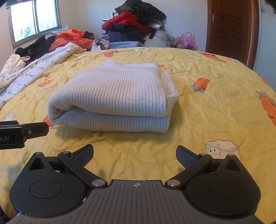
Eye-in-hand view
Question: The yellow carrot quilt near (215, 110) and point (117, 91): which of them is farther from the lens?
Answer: the yellow carrot quilt near (215, 110)

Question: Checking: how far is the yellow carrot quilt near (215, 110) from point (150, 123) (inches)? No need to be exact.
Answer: approx. 6 inches

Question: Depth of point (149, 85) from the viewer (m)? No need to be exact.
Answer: approx. 0.20 meters

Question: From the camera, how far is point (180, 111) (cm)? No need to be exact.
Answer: approx. 24 centimeters

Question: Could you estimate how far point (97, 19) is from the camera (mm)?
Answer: approx. 2045 millimeters

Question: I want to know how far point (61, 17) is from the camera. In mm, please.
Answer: approx. 1707 millimeters

